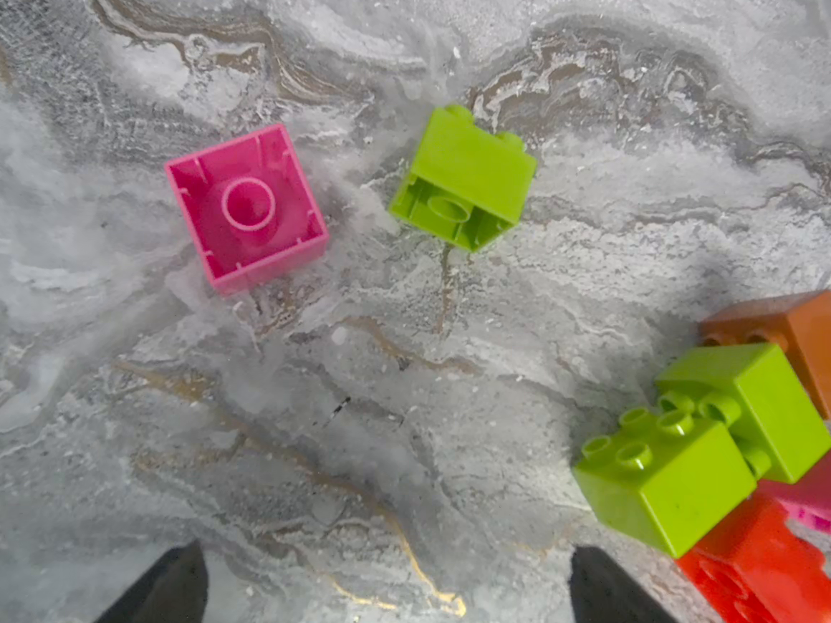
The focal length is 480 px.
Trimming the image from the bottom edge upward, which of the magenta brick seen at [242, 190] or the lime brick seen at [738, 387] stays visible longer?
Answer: The magenta brick.
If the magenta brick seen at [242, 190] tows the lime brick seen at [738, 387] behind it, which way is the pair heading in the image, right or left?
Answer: Left.
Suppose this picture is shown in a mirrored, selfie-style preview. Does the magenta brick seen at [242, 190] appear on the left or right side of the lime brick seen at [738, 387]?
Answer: Right.
